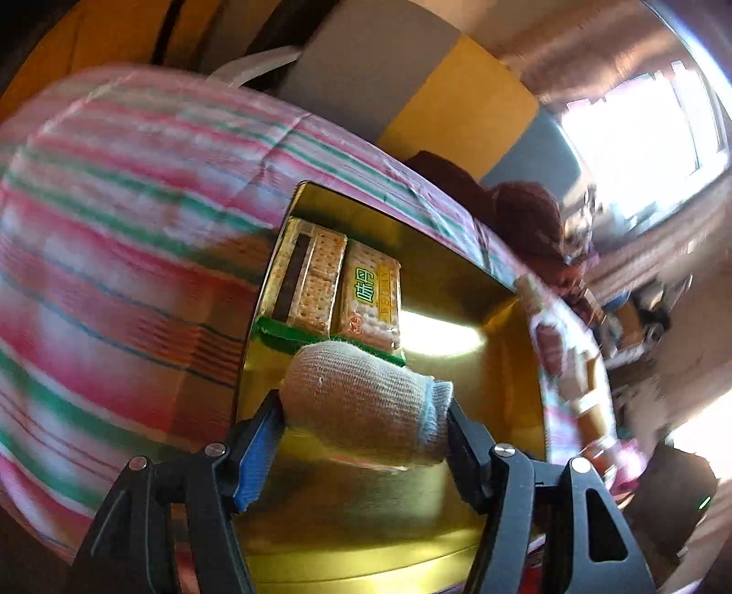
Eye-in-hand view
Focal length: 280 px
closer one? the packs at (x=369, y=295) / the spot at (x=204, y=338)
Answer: the spot at (x=204, y=338)
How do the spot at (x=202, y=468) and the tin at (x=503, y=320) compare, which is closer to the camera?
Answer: the spot at (x=202, y=468)
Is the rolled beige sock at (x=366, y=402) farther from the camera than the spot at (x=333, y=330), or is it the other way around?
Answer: the spot at (x=333, y=330)
